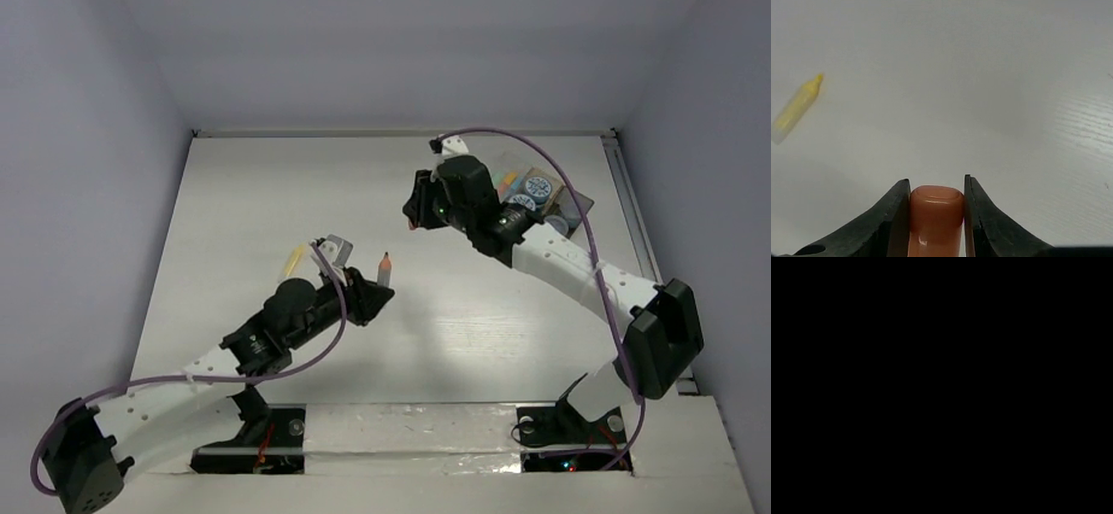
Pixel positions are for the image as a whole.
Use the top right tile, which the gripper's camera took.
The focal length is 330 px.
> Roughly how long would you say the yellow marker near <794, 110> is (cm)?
11.0
